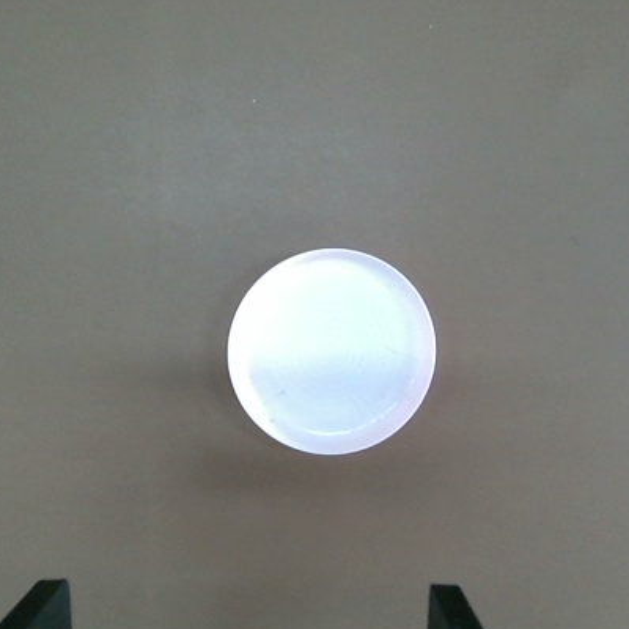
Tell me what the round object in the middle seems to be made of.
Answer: It looks like smooth, slightly shiny plastic.
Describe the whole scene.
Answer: A round, whitish dish or lid with a raised rim lies alone on a plain grey-brown surface, with bright light reflecting off it. Soft shadows fall around it, and two dark gripper tips poke in at the bottom corner and the lower right of the view.
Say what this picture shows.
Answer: The picture shows a single round, pale dish-like object on a plain grey-brown surface, with two dark gripper fingertips at the bottom edge.
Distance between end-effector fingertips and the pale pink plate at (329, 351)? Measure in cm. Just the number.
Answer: 40.2
